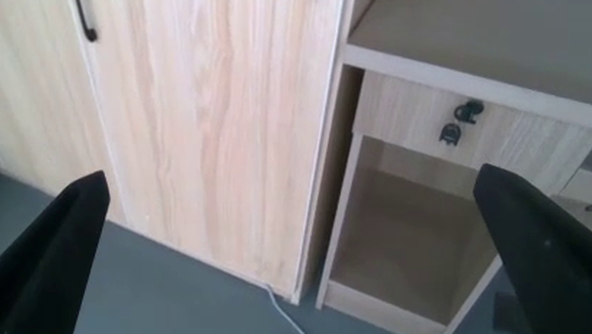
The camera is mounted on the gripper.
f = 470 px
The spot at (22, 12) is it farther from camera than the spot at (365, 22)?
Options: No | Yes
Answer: Yes
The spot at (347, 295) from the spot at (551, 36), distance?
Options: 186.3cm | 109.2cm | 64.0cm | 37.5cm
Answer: 64.0cm
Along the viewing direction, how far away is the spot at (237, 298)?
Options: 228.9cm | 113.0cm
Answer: 113.0cm
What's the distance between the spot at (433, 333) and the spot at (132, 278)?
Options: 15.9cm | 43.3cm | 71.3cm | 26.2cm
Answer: 71.3cm
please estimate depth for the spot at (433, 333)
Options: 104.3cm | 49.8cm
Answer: 104.3cm
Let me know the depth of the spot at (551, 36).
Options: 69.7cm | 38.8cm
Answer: 69.7cm
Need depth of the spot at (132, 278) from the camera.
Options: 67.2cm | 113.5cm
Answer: 113.5cm
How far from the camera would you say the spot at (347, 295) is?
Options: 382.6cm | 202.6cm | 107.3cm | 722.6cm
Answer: 107.3cm
